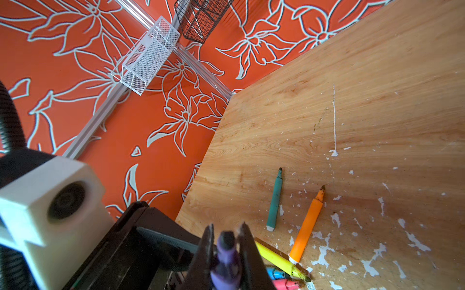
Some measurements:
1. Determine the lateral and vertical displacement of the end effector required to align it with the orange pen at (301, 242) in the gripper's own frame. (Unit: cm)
right by 11.8, down by 16.0
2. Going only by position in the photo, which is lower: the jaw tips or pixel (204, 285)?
pixel (204, 285)
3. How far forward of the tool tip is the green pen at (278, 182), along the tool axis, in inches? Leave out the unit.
8.2
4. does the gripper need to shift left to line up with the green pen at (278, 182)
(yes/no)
no
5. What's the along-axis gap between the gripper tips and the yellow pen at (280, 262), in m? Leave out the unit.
0.089
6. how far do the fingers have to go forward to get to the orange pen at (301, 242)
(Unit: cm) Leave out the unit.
9.7
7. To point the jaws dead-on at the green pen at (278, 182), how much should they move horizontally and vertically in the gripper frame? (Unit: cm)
right by 11.3, down by 14.4
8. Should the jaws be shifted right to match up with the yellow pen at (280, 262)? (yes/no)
yes
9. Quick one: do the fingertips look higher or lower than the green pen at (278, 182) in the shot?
lower
